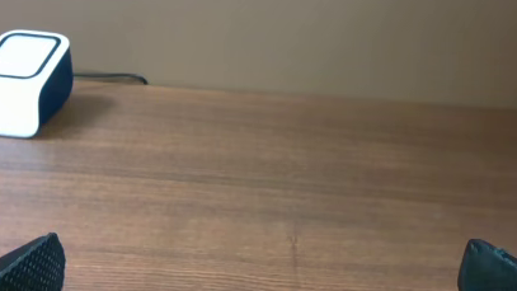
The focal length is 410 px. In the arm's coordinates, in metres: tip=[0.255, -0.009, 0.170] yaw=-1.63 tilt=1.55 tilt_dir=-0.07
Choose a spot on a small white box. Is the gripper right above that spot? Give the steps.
Small white box: pixel (15, 87)
Where the gripper would land: below the picture
Gap right in the picture ≈ -0.257 m
Gap up in the picture ≈ 0.338 m
Picture right, in the arm's axes = (cos(yaw), sin(yaw)) = (cos(-1.63), sin(-1.63)) = (-0.059, -0.998)
Picture up, in the arm's axes = (-sin(yaw), cos(yaw)) = (0.998, -0.059)
Move = gap right * picture right + gap up * picture up = -0.257 * (-0.059, -0.998) + 0.338 * (0.998, -0.059) = (0.352, 0.237) m
Target = tip + move = (0.255, -0.009) + (0.352, 0.237) = (0.607, 0.228) m
Distance to move = sqrt(0.352^2 + 0.237^2) = 0.424 m
Lined up (within 0.02 m)? 0.424 >= 0.02, so no
